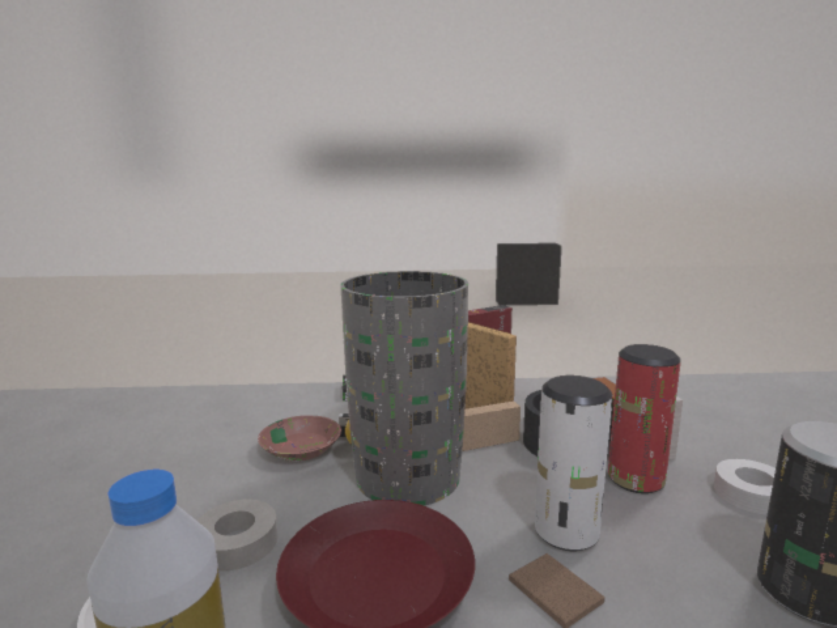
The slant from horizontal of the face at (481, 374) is 90°.
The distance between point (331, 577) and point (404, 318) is 8 inches.
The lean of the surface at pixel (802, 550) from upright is 0°.
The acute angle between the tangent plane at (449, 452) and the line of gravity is 3°.
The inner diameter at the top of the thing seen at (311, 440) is 3 inches.
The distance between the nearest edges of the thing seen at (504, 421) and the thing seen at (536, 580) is 7 inches.
